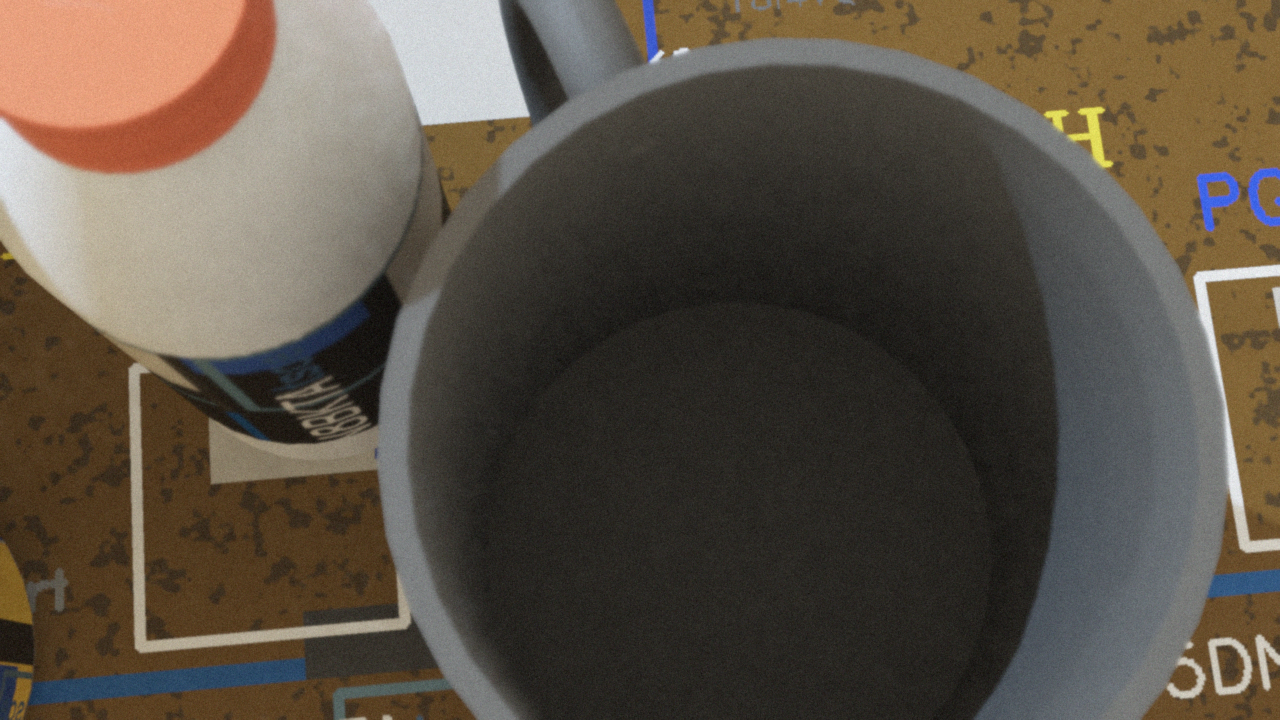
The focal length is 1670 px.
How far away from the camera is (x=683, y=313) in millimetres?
273

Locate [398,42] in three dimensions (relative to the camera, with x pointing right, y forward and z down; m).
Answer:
(-0.042, 0.287, -0.055)

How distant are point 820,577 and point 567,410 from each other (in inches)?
1.90

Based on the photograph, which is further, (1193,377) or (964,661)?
(964,661)

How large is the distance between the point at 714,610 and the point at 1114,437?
0.278ft

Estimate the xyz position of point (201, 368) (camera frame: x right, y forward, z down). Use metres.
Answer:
(-0.054, 0.204, 0.001)

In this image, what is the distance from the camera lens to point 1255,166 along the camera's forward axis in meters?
0.283

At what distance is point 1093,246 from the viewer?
7.17 inches

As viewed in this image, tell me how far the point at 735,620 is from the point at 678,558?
0.013 m

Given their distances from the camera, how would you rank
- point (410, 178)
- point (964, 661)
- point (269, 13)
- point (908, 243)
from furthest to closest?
point (964, 661) → point (908, 243) → point (410, 178) → point (269, 13)

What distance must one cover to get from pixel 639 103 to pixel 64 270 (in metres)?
0.066

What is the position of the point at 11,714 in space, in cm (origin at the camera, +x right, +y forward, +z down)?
(-9.5, 25.2, 5.3)

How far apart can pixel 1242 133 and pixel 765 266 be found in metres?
0.093

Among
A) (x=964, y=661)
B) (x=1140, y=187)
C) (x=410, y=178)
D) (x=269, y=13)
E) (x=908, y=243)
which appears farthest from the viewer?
(x=1140, y=187)

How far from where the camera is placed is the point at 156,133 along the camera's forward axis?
0.158 meters

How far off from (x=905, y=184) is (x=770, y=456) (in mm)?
74

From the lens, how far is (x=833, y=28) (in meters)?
0.288

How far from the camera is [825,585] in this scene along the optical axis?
263 millimetres

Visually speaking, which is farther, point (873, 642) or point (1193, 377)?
point (873, 642)

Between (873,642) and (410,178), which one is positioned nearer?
(410,178)

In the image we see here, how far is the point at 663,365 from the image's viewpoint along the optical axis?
10.65 inches

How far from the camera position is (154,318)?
0.185m

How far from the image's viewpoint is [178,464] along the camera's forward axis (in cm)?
27.1
